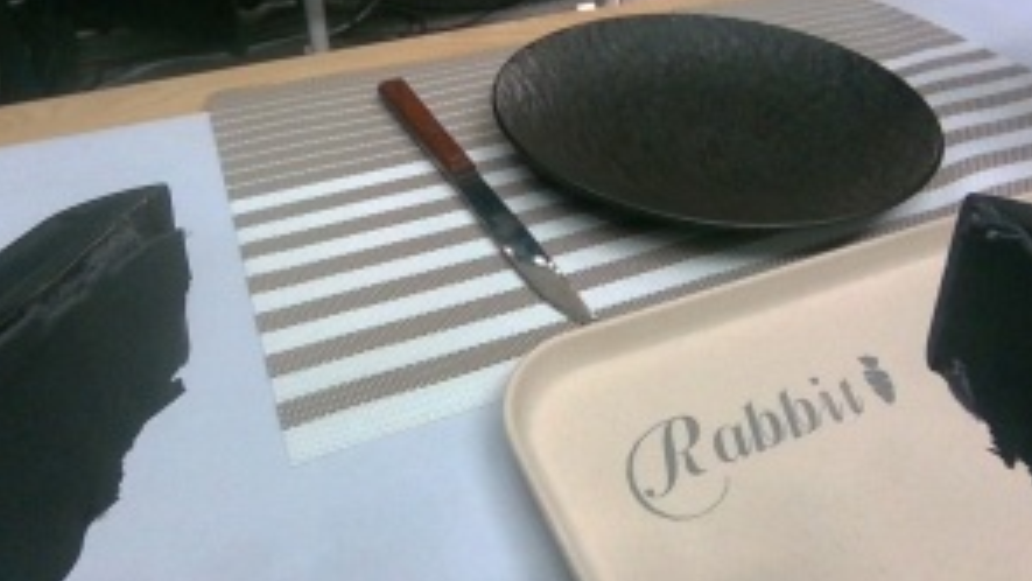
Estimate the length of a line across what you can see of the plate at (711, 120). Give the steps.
Physical span ≈ 20.1 cm
Edge pixels: (498, 120), (935, 120)
Span in the image = 935 - 498 = 437 px
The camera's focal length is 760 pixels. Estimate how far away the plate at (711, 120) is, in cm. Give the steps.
Distance = focal length · physical span / span in the image = 760 · 20.1 / 437 = 35.0 cm
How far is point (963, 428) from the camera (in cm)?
23.3
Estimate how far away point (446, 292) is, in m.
0.29
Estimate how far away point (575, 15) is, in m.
0.57
